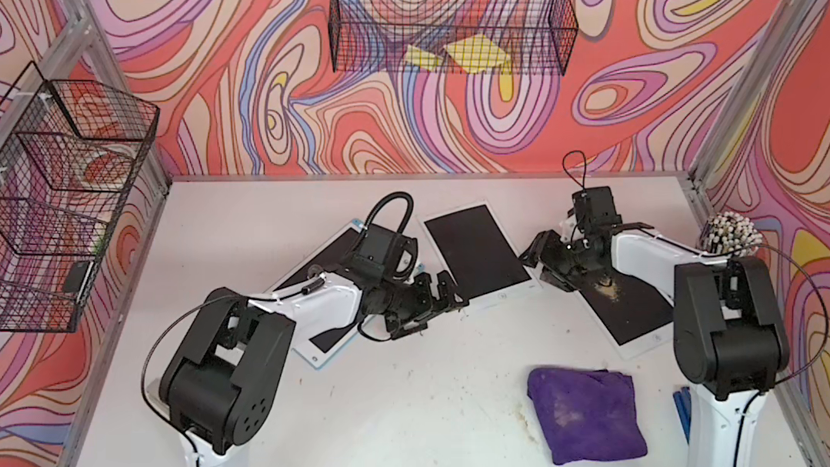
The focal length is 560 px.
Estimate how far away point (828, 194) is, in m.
0.89
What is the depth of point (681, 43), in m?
1.03
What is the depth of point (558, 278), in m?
0.96
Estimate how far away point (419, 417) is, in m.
0.90
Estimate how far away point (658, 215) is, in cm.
119.8
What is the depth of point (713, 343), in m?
0.57
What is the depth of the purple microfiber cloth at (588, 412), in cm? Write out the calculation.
Endpoints: (539, 416), (638, 407)
Real size: about 15.6 cm
Size in the image = sqrt((638 - 539)^2 + (416 - 407)^2) = 99 px
Distance = focal length * real size / size in the image = 560 * 15.6 / 99 = 88.2 cm
